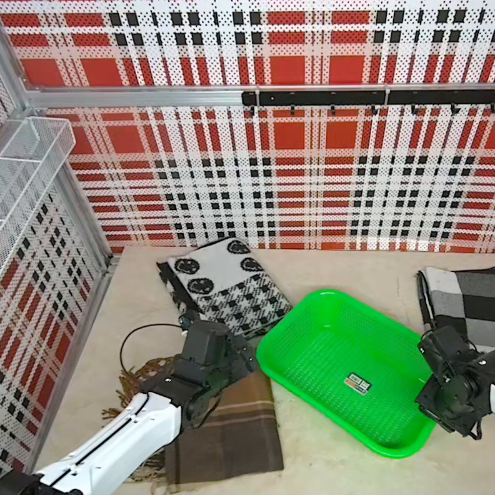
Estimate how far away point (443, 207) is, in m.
1.18
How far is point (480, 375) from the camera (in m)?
0.60
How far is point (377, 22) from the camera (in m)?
0.83
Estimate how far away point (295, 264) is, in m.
1.23
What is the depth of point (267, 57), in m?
0.87
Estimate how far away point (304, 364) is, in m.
1.02
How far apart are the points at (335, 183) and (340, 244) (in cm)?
19.8
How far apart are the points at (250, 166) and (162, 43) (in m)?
0.31
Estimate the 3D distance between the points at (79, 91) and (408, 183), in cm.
75.0
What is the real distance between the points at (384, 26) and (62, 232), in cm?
83.6
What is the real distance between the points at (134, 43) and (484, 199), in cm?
86.2
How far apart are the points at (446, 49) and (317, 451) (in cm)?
81.1
